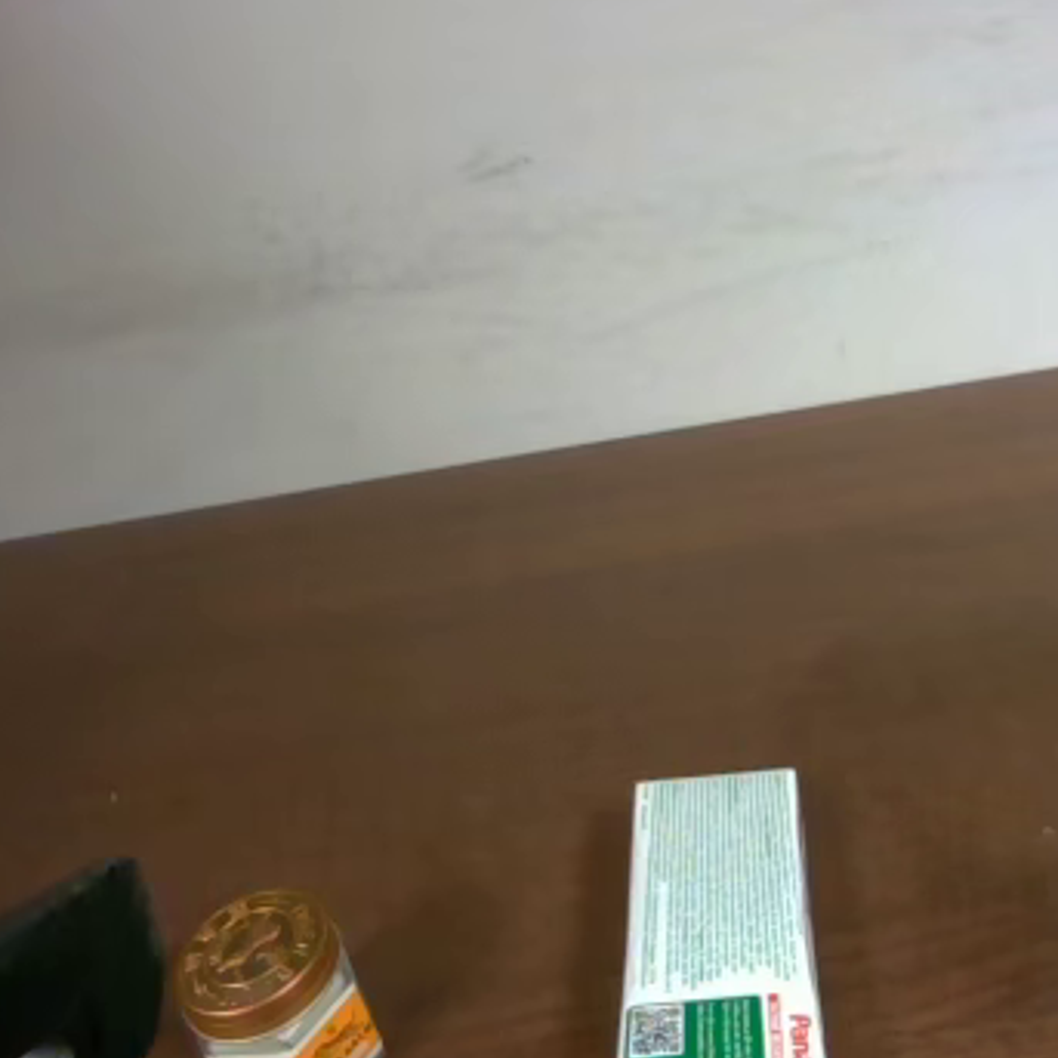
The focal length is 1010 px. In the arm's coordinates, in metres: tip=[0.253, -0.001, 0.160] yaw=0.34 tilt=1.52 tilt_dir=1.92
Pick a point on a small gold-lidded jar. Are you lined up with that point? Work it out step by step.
Small gold-lidded jar: pixel (266, 991)
Spot straight below the gripper: below the picture
Error right in the picture ≈ -0.109 m
Error up in the picture ≈ 0.090 m
Picture right, in the arm's axes = (cos(yaw), sin(yaw)) = (cos(0.34), sin(0.34)) = (0.943, 0.333)
Picture up, in the arm's axes = (-sin(yaw), cos(yaw)) = (-0.333, 0.943)
Move = error right × picture right + error up × picture up = -0.109 × (0.943, 0.333) + 0.090 × (-0.333, 0.943) = (-0.133, 0.049) m
New position = tip + move = (0.253, -0.001) + (-0.133, 0.049) = (0.120, 0.048) m
Distance to move = √((-0.133)² + 0.049²) = 0.142 m
Lined up (within 0.02 m)? 0.142 ≥ 0.02, so no
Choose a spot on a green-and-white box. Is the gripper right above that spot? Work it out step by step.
Green-and-white box: pixel (720, 1010)
Spot straight below the gripper: below the picture
Error right in the picture ≈ -0.002 m
Error up in the picture ≈ 0.091 m
Picture right, in the arm's axes = (cos(yaw), sin(yaw)) = (cos(0.34), sin(0.34)) = (0.943, 0.333)
Picture up, in the arm's axes = (-sin(yaw), cos(yaw)) = (-0.333, 0.943)
Move = error right × picture right + error up × picture up = -0.002 × (0.943, 0.333) + 0.091 × (-0.333, 0.943) = (-0.032, 0.085) m
New position = tip + move = (0.253, -0.001) + (-0.032, 0.085) = (0.221, 0.084) m
Distance to move = √((-0.032)² + 0.085²) = 0.091 m
Lined up (within 0.02 m)? 0.091 ≥ 0.02, so no
